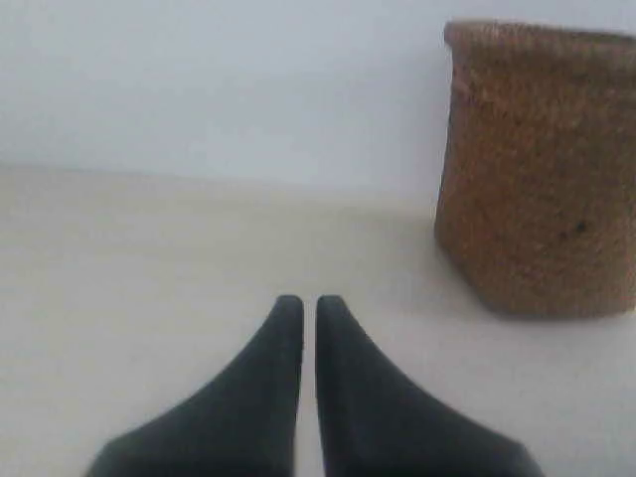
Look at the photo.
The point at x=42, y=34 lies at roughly 605 mm from the camera.
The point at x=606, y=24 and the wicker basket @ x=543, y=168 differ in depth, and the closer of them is the wicker basket @ x=543, y=168.
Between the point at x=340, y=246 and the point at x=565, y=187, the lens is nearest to the point at x=565, y=187.
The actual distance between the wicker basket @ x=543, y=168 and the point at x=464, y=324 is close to 152 mm.
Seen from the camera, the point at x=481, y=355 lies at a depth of 410 mm.
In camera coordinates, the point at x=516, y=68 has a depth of 389 mm.
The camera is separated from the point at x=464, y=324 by 444 mm.
